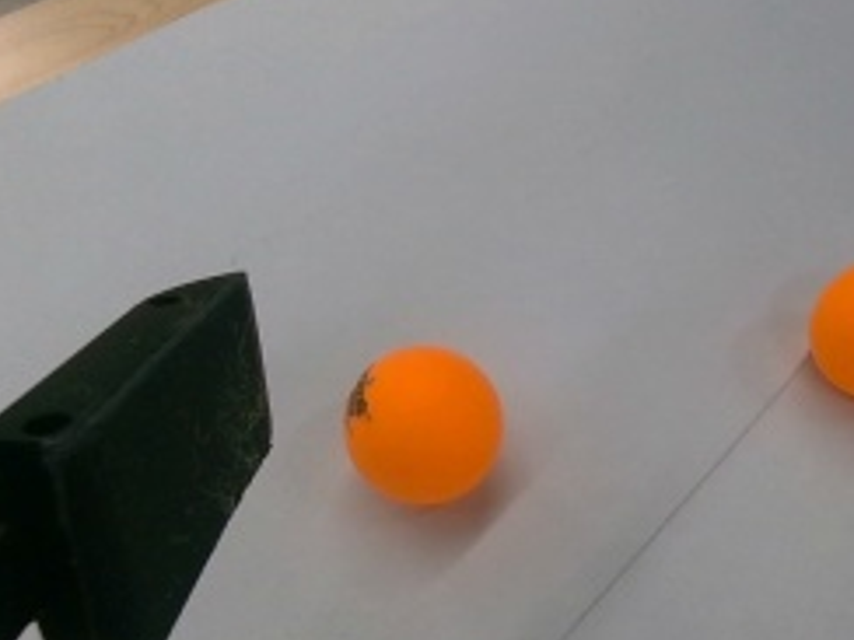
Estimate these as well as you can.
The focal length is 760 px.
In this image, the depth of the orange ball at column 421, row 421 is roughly 18 cm.
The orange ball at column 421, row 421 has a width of 4 cm.
